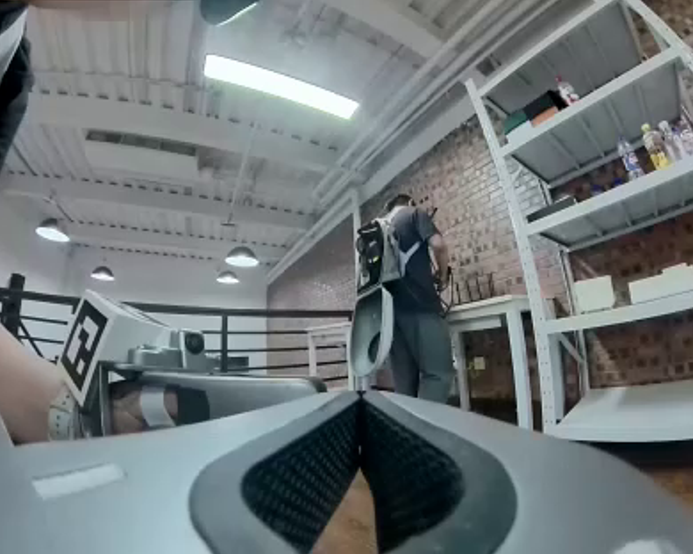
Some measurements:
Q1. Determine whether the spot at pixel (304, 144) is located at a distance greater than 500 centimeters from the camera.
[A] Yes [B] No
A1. [B]

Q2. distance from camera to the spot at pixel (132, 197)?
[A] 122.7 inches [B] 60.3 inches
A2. [A]

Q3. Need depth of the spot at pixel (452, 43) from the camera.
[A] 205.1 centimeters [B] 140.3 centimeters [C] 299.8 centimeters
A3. [B]

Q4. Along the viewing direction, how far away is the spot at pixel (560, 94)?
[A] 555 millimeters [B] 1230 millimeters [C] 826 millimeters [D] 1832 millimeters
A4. [C]

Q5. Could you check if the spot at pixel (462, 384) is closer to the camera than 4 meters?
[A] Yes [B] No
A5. [A]

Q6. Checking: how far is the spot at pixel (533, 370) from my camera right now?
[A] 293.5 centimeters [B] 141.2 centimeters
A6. [B]

